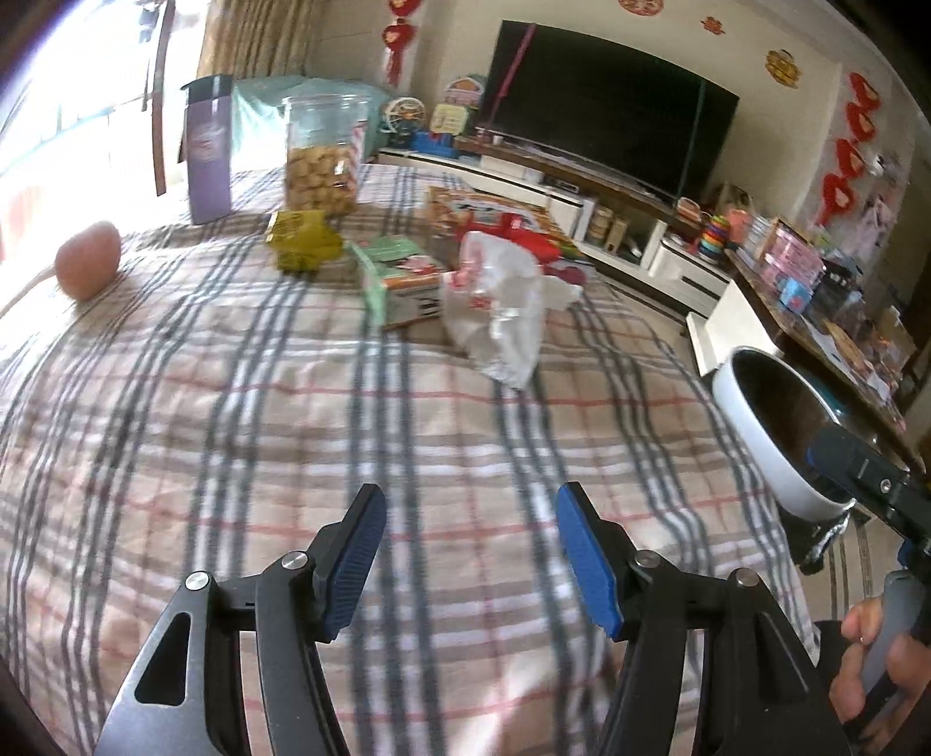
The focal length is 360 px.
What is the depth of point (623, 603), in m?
0.063
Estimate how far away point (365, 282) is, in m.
0.236
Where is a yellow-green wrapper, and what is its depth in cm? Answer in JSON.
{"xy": [299, 238], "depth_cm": 24.0}
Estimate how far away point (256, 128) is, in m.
1.232
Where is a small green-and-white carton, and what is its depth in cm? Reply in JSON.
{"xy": [402, 279], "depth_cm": 21.4}
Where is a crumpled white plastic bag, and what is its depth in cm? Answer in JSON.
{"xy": [500, 308], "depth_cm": 18.5}
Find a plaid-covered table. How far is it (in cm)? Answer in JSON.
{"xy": [291, 442], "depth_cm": 15.9}
